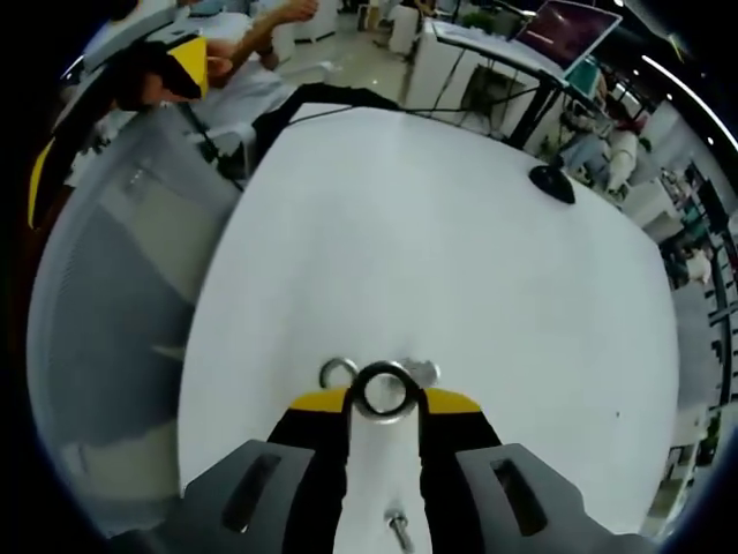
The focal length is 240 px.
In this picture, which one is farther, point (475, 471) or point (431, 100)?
point (431, 100)

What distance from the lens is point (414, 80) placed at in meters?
1.533

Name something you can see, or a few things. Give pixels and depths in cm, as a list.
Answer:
- washer (383,391): 19.3 cm

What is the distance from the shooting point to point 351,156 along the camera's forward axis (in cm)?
29.3

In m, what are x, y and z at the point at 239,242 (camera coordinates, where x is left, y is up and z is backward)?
(0.147, 0.042, -0.229)

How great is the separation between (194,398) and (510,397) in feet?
1.018

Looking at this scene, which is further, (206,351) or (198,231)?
(198,231)

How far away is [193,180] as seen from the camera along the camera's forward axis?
19.8cm

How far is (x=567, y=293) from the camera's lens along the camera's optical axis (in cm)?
25.7

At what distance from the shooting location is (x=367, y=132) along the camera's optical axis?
0.319 metres

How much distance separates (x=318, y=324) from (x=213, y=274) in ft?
0.416

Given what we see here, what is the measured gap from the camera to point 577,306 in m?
0.252

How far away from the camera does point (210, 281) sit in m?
0.210

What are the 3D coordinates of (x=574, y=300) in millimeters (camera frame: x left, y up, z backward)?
(-271, -25, -255)

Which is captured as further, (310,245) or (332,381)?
(310,245)

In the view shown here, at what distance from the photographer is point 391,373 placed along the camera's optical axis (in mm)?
127

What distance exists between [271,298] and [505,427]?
263 millimetres

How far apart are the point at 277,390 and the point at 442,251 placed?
0.692ft
